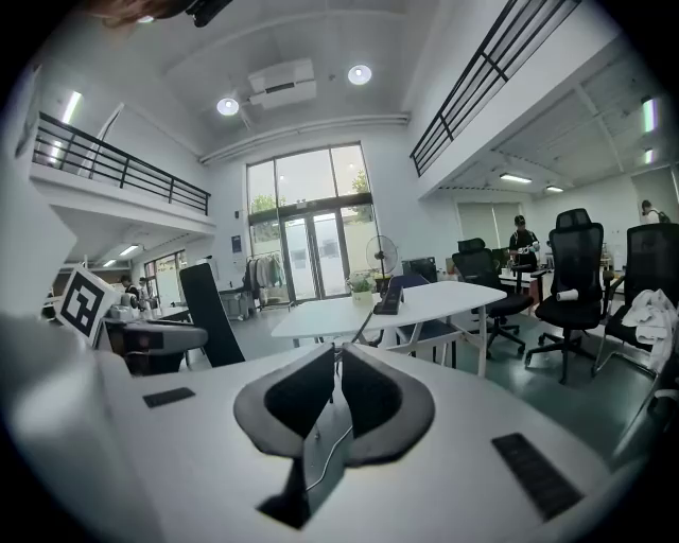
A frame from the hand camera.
[request] what is distance of the point at x=265, y=232 to the camera
Give it in feet.
[reply] 13.9 feet
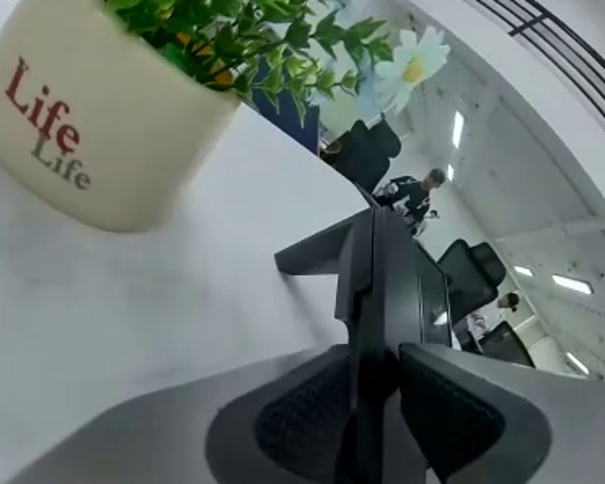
[request] what is distance of the point at x=224, y=300 to the camera
Give it in feet.
[reply] 0.5 feet
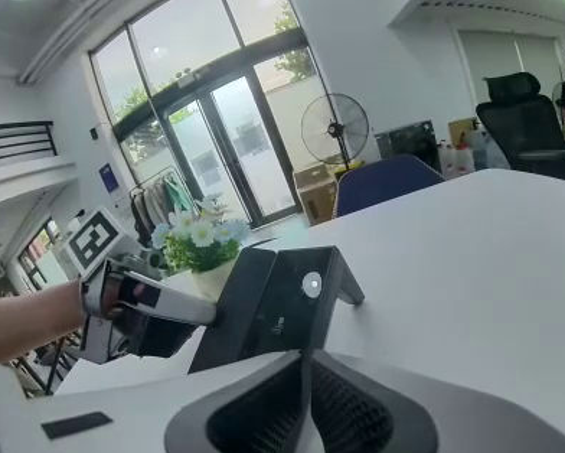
[request] what is distance of the point at x=153, y=179 to the camera
Give it in feet.
[reply] 11.8 feet
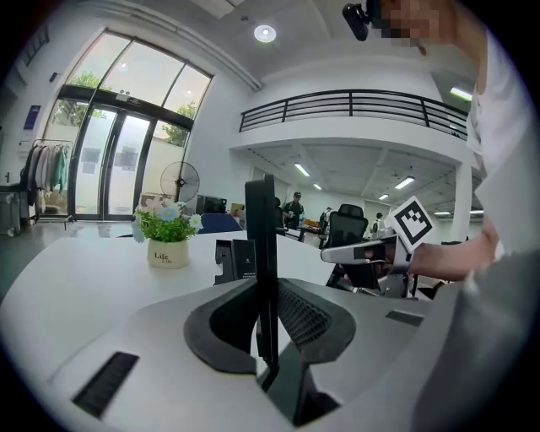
[request] what is distance of the point at x=219, y=220 to the camera
Give it in feet.
[reply] 2.9 feet
